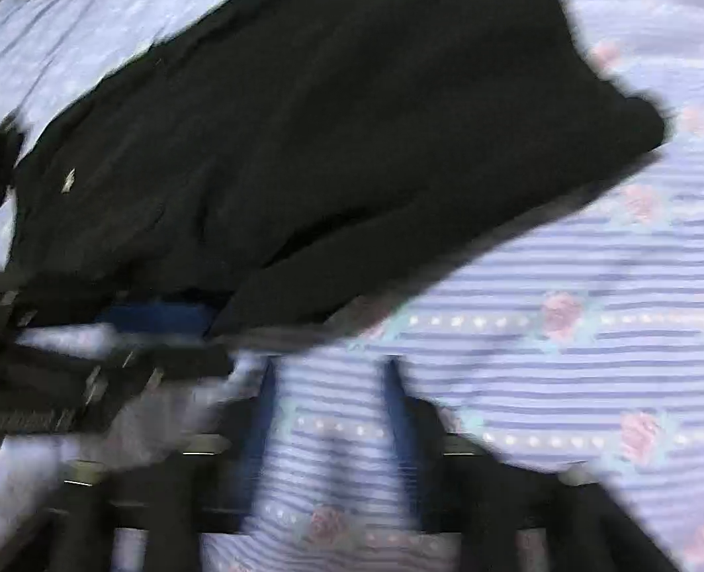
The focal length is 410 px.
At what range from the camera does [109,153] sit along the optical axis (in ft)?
0.960

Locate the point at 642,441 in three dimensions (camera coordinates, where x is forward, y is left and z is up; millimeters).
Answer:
(119, -112, -61)

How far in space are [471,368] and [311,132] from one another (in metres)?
0.142

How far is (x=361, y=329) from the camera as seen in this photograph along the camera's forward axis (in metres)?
0.175

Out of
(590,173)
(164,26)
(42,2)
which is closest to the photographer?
(590,173)

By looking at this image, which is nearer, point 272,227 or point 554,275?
point 554,275

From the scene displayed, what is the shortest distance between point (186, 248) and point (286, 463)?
0.131m

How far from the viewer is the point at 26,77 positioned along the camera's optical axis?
0.607 meters

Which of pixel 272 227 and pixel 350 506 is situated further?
pixel 272 227

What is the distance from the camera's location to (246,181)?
8.46 inches

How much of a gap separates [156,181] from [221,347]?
138 mm

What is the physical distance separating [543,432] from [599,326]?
0.046m

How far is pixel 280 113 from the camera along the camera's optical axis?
217 millimetres

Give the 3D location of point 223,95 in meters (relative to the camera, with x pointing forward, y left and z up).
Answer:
(0.248, 0.087, 0.130)

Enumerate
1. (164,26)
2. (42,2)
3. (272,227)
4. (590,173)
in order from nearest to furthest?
(590,173)
(272,227)
(164,26)
(42,2)

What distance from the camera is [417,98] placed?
18.4 cm

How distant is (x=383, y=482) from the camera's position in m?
0.151

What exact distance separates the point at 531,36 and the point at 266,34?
186 millimetres

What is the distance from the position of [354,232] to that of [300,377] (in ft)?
0.226

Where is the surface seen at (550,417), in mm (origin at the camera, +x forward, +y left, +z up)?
(137, -76, -51)

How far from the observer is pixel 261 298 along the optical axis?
0.174 meters

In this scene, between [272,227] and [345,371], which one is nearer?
[345,371]

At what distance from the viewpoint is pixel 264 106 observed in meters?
0.226
